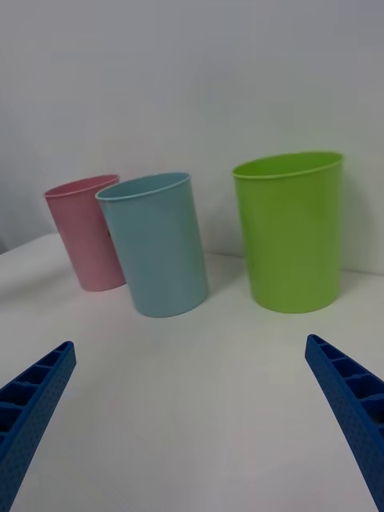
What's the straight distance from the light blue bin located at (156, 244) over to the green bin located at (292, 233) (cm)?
My estimate is 20.1 cm.
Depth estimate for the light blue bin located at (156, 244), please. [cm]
It's roughly 48.8 cm from the lens.
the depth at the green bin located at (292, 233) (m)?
That's 0.416 m.
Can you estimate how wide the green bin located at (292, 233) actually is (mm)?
About 133 mm.
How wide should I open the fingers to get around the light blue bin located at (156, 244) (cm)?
Roughly 14.1 cm.
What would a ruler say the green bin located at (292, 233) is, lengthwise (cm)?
It measures roughly 25.0 cm.
